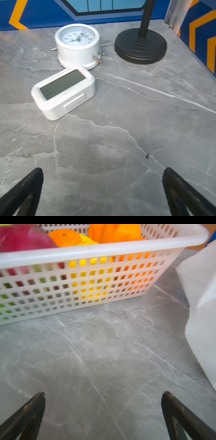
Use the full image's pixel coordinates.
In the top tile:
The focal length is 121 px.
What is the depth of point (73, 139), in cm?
16.4
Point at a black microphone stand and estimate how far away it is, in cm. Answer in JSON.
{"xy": [140, 47], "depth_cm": 25.1}
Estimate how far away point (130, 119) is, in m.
0.179
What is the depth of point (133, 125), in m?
0.173
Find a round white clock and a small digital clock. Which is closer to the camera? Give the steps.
Round white clock: pixel (77, 47), depth: about 20.2 cm
Small digital clock: pixel (62, 91), depth: about 17.0 cm
Depths: 17.0 < 20.2
Answer: small digital clock
